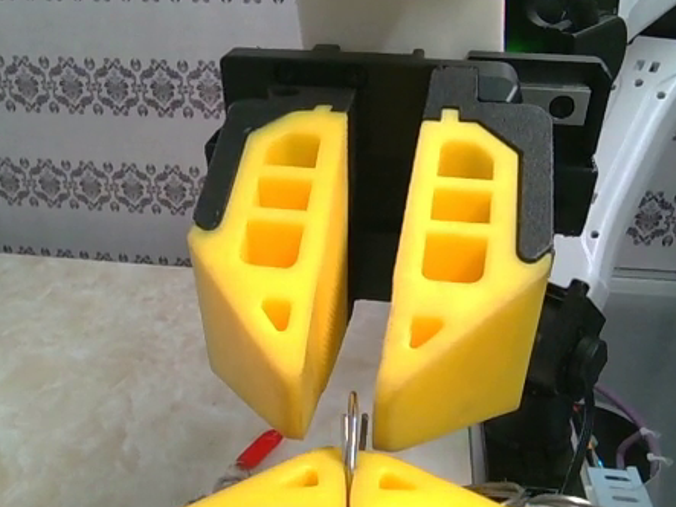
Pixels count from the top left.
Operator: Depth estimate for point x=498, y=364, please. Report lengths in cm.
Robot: about 10.3 cm
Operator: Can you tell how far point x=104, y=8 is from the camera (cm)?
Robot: about 69.8 cm
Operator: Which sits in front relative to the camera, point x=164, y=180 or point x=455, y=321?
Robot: point x=455, y=321
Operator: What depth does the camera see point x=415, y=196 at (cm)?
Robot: about 11.0 cm
